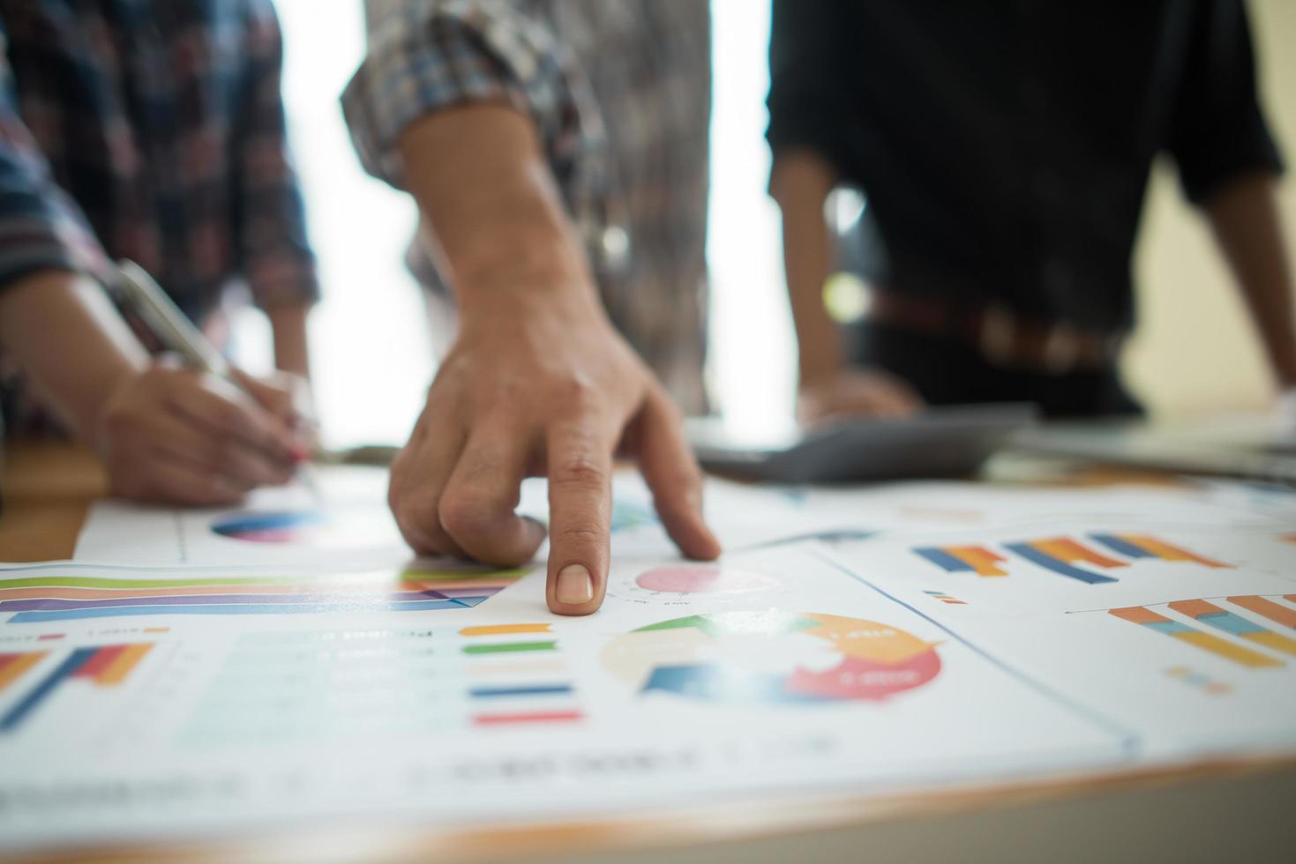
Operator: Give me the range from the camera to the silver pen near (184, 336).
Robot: 35.9 cm
